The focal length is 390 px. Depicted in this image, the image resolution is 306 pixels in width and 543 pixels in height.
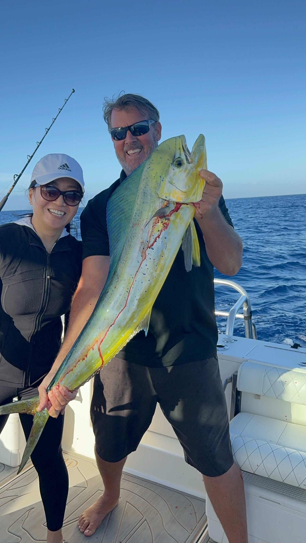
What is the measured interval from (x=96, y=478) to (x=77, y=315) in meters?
1.63

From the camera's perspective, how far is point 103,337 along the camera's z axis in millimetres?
1608

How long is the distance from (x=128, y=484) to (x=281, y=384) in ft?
4.69

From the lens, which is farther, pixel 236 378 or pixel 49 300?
pixel 236 378

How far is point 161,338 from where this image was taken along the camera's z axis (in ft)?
6.88

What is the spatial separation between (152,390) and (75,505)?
1.24 m

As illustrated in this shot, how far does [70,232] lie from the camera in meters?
2.42

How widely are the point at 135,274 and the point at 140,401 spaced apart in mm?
1046

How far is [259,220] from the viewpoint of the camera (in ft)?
100

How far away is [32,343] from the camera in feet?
6.92

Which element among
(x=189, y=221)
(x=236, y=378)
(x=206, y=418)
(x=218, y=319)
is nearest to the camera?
(x=189, y=221)

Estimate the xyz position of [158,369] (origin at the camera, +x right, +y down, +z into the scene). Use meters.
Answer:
(0.03, 0.53, 2.13)

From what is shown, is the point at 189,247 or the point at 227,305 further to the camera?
the point at 227,305

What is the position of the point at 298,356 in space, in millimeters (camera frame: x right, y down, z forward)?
(1014, 591, 2723)

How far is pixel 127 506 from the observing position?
8.87ft

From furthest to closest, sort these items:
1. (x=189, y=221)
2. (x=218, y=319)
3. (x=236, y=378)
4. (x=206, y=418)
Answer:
(x=218, y=319) → (x=236, y=378) → (x=206, y=418) → (x=189, y=221)

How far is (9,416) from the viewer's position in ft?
10.2

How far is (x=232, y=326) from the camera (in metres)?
3.39

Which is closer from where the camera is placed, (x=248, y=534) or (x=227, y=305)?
(x=248, y=534)

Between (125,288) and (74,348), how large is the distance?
1.21 feet

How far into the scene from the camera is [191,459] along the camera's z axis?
2.11 metres

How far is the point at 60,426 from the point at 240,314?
78.8 inches

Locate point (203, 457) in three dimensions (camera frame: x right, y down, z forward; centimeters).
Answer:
(27, 97, 203)
